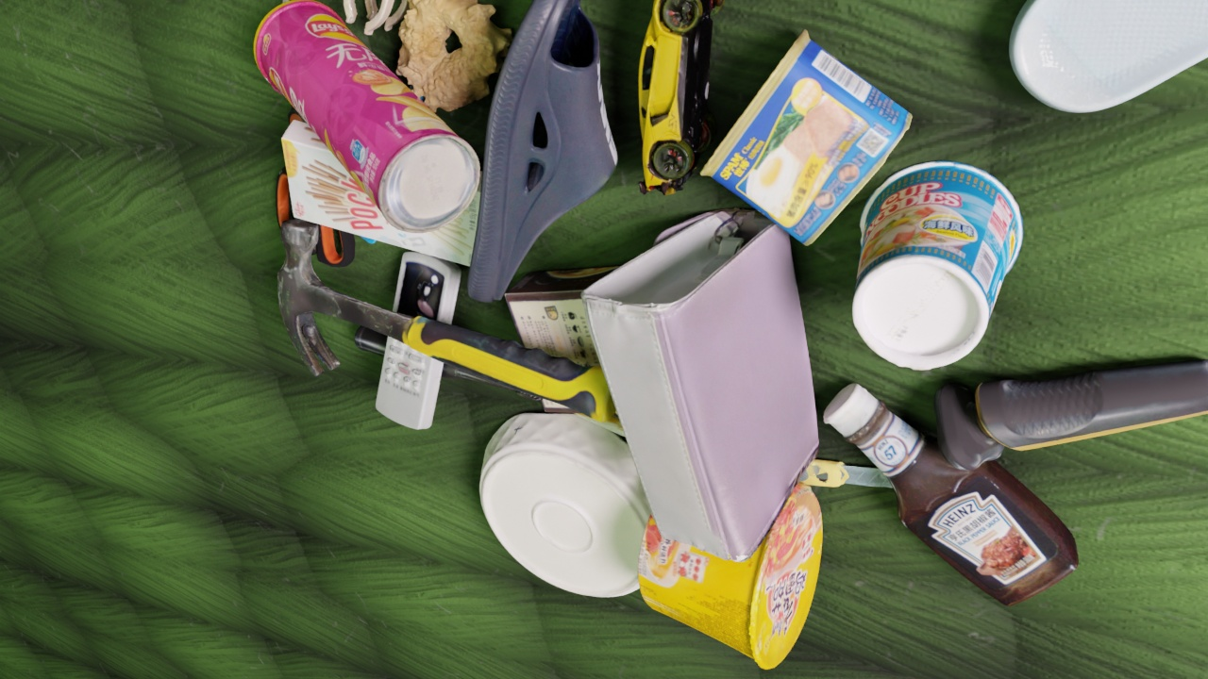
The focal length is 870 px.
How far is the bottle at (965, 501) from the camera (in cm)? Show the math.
Endpoints: (837, 394), (1055, 583)
Real span ~ 20.9 cm
Apparent span = sqrt((1055 - 837)**2 + (583 - 394)**2) = 289 px
Distance from the camera = focal length * real span / apparent span = 870 * 20.9 / 289 = 62.9 cm
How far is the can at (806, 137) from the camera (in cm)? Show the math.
Endpoints: (858, 74), (757, 211)
Real span ~ 10.4 cm
Apparent span = sqrt((858 - 757)**2 + (211 - 74)**2) = 170 px
Distance from the camera = focal length * real span / apparent span = 870 * 10.4 / 170 = 53.2 cm
